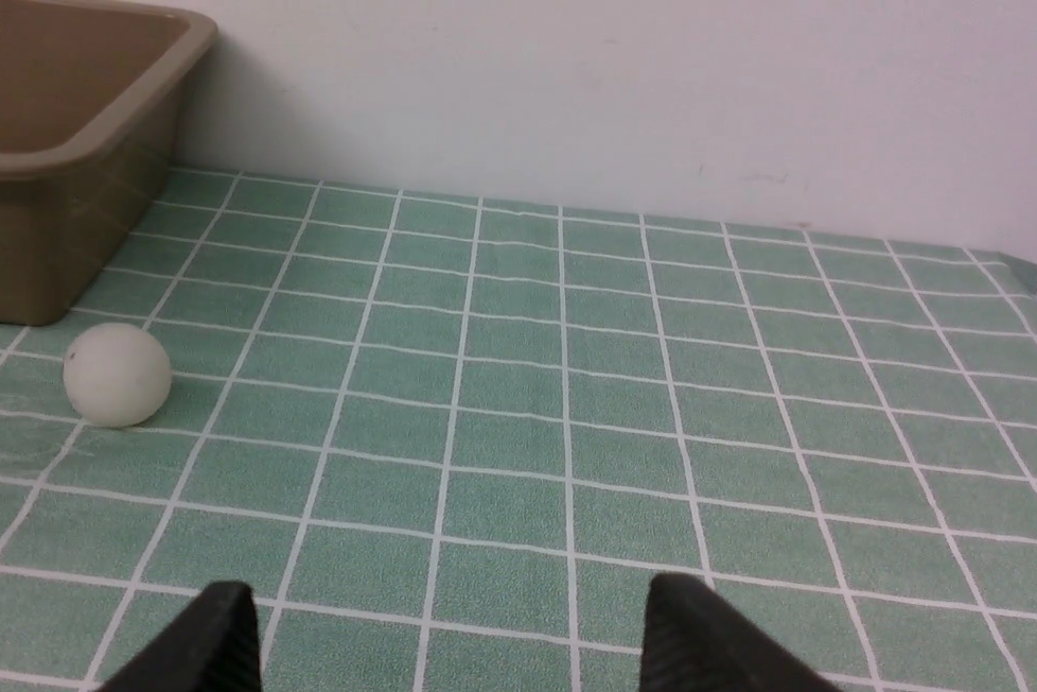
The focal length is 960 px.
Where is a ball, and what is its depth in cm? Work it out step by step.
Location: (117, 364)
Edges: (63, 375), (171, 375)
Apparent size = 171 - 63 = 108 px
Actual size ≈ 3.9 cm
Distance from the camera = focal length · actual size / apparent size = 960 · 3.9 / 108 = 34.7 cm
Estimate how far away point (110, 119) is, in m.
0.40
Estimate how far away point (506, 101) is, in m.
0.54
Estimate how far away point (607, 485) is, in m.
0.37
